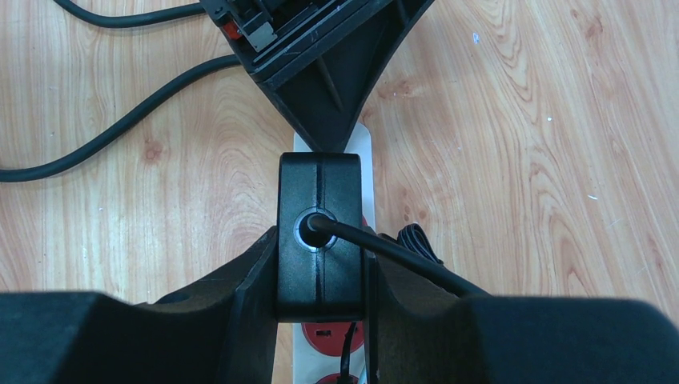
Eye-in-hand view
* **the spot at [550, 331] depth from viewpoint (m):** 0.032
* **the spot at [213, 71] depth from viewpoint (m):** 0.232
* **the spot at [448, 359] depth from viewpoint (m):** 0.042
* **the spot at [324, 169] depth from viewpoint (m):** 0.127
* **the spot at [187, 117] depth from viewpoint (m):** 0.223
